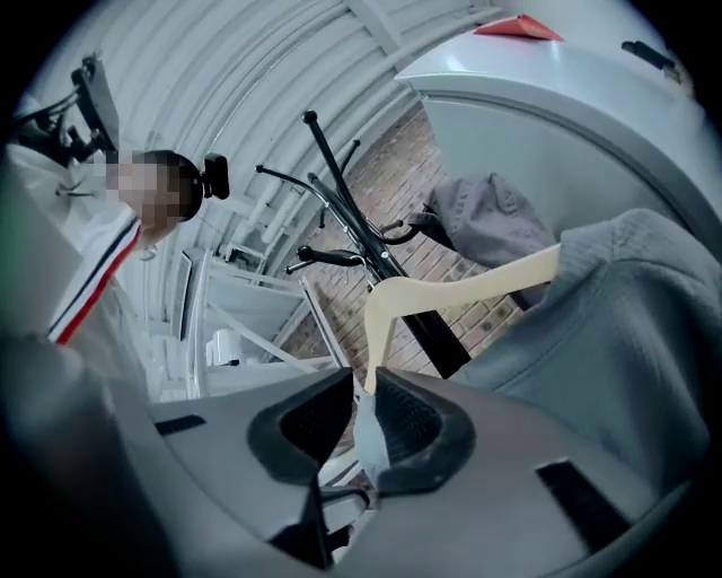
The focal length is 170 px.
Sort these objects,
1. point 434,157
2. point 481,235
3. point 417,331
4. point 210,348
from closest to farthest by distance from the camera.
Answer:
1. point 481,235
2. point 417,331
3. point 210,348
4. point 434,157

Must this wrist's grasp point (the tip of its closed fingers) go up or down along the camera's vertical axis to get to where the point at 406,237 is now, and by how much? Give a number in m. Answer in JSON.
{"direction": "up", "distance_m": 0.133}

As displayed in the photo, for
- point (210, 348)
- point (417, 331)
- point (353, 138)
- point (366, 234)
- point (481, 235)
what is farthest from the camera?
point (353, 138)

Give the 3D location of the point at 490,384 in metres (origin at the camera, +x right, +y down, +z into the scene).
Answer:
(0.100, 0.079, 0.105)

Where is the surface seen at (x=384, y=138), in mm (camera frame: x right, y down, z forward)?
(162, -1165, 1105)

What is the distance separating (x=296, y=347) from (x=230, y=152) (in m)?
1.63

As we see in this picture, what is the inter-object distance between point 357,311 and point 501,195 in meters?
0.83

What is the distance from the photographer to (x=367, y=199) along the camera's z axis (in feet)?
3.44

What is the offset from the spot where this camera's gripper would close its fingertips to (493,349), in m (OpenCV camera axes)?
(0.113, 0.000, 0.008)

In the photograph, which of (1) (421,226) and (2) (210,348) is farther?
(2) (210,348)

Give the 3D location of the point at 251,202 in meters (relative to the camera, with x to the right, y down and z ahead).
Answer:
(-0.983, -0.715, 1.242)

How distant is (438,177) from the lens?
78.2 cm

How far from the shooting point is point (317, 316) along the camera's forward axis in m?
0.96

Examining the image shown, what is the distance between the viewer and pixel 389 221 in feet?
2.98

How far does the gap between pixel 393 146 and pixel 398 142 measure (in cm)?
4.8

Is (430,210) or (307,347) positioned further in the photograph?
(307,347)

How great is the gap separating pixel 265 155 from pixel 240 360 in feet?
5.02

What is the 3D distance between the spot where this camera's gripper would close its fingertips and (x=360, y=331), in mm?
797

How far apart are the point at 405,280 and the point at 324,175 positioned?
4.307ft

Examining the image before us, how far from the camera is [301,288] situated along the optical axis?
3.433 feet

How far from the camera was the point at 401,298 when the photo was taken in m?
0.18

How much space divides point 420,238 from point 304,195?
943 mm

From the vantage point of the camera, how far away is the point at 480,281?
0.376 feet

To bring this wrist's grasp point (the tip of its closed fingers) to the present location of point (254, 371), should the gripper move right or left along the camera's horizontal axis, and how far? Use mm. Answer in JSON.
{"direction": "left", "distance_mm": 388}

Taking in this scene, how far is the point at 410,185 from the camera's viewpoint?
0.88 metres

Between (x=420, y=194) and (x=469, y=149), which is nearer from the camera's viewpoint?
(x=469, y=149)

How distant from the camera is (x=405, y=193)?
0.89 m
